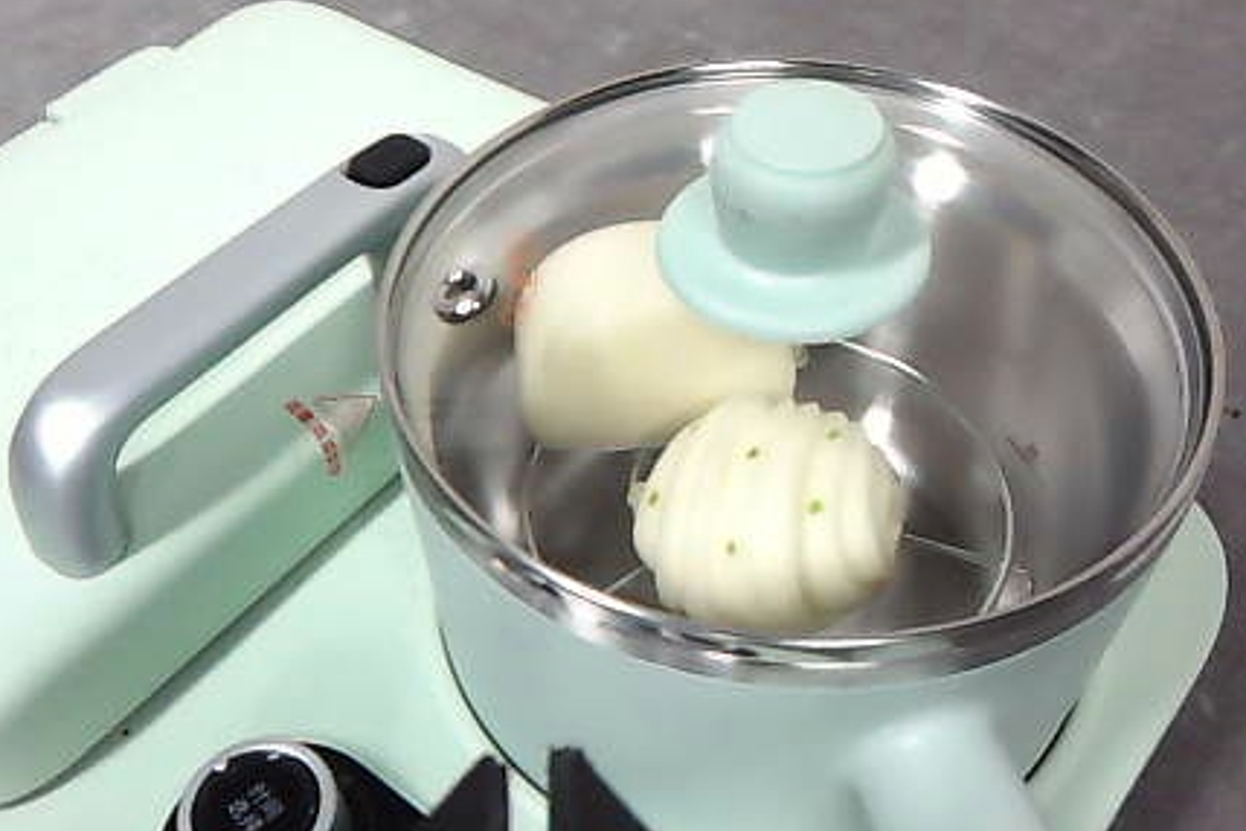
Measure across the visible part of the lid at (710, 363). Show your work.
Actual size ≈ 15.5 cm
Endpoints: (384, 363), (1218, 363)
Size in the image = 1218 - 384 = 834 px
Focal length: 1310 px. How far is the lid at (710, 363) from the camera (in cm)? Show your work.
Distance from the camera = focal length · actual size / size in the image = 1310 · 15.5 / 834 = 24.3 cm
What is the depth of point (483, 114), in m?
0.391
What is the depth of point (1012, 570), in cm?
27.6
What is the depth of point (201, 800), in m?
0.269
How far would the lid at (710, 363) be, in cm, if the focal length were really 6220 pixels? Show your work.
Distance from the camera = focal length · actual size / size in the image = 6220 · 15.5 / 834 = 115.6 cm
